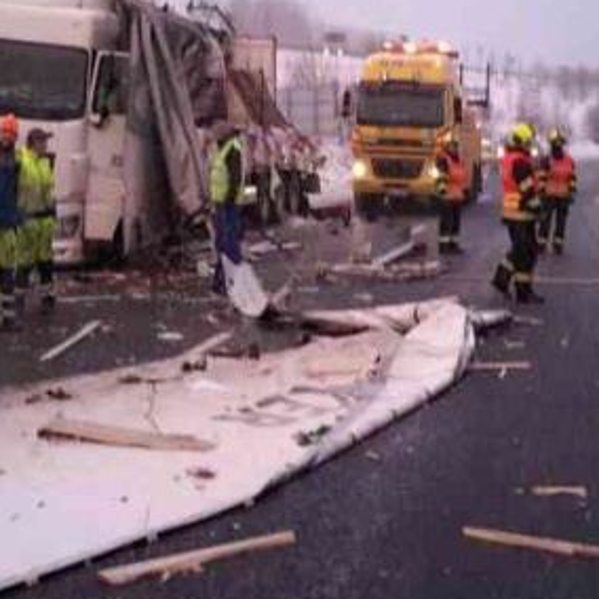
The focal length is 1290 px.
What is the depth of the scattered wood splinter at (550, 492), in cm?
600.8
